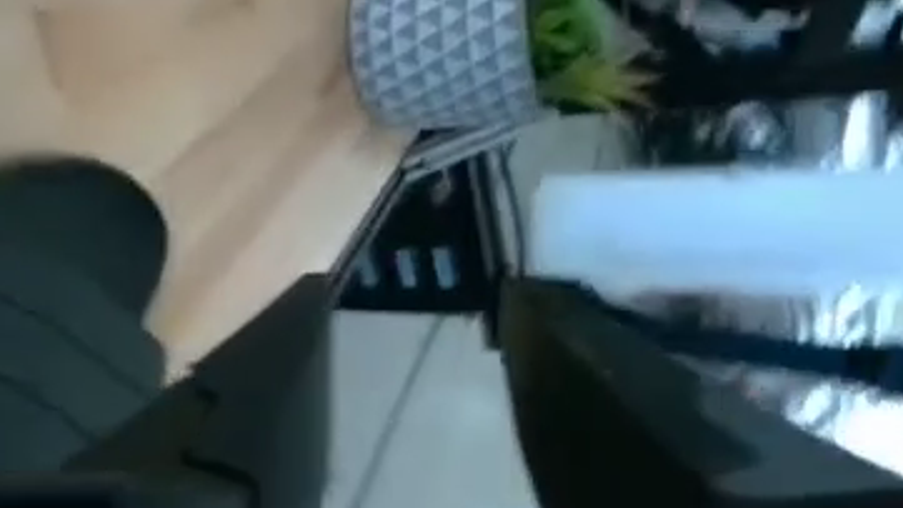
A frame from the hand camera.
the white faceted planter seen at [443, 71] lateral position vs fingertips = 0.05 m to the right
remaining end effector advance to the white faceted planter seen at [443, 71] = 0.41 m
